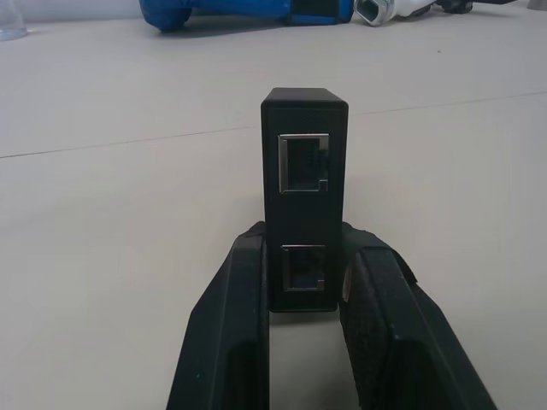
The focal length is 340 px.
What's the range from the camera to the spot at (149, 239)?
5.1 inches

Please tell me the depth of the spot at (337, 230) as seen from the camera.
3.3 inches

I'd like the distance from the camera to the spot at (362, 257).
2.8 inches

